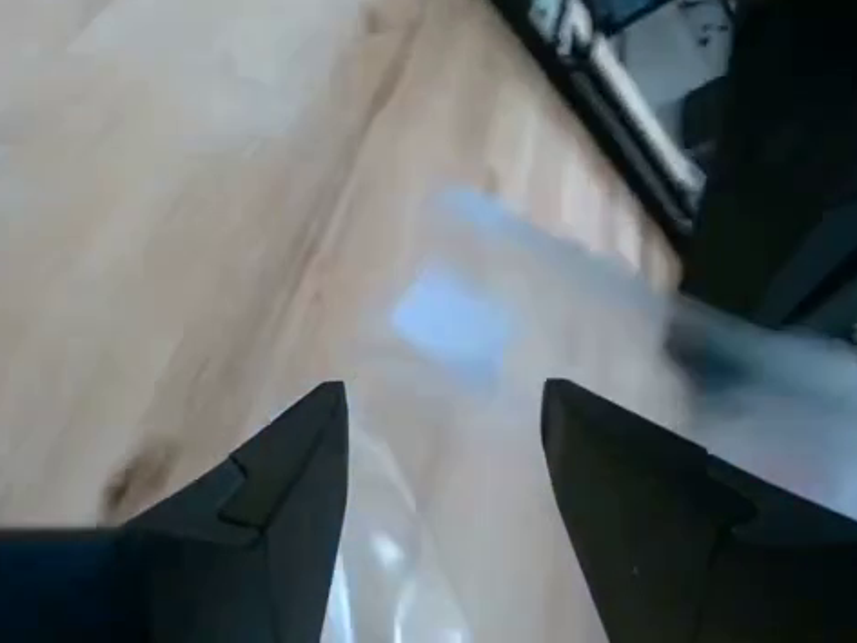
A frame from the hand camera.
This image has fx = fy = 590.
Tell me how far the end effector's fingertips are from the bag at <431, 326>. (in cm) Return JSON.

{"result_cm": 20.8}

